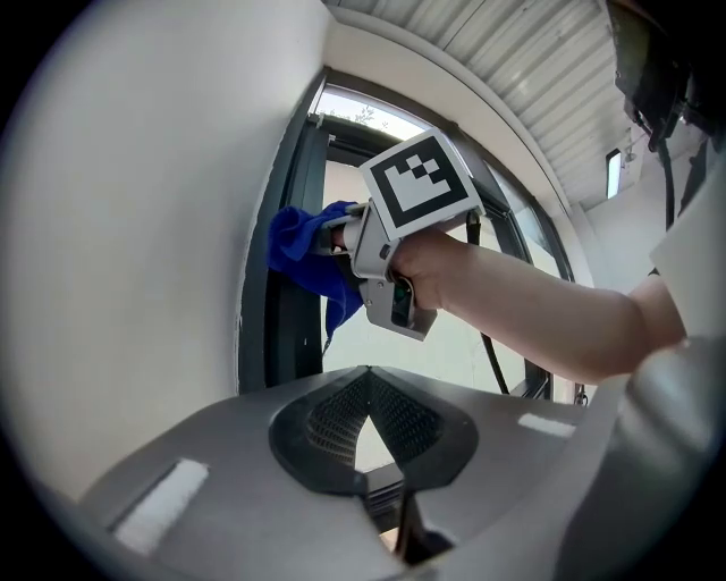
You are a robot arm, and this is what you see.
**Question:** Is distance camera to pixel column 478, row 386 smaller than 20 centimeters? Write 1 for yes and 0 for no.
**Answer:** 0

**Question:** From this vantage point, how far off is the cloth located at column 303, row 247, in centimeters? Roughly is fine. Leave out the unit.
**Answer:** 16

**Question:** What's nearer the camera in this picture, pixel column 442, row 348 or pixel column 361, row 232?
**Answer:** pixel column 361, row 232

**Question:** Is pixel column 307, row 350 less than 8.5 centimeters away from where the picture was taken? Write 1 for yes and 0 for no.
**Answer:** 0

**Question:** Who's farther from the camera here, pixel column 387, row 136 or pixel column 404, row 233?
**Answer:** pixel column 387, row 136

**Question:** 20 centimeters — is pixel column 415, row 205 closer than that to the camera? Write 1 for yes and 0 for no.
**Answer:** 1

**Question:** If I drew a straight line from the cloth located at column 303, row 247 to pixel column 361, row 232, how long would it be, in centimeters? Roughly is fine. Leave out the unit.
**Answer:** 6

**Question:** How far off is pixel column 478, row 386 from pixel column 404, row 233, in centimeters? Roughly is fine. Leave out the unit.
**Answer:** 51

